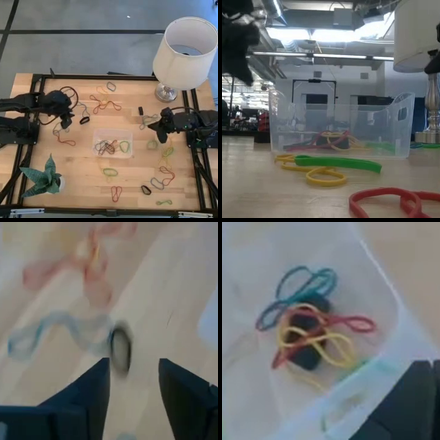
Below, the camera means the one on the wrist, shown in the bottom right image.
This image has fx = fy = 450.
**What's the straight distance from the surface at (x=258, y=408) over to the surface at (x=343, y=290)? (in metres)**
Around 0.111 m.

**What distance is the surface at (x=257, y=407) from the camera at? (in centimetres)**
Around 35.6 cm.

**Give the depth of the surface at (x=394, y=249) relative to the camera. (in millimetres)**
Around 344 mm.

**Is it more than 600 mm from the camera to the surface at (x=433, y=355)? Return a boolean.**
False

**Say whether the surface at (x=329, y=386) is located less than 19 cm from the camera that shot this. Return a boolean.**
False

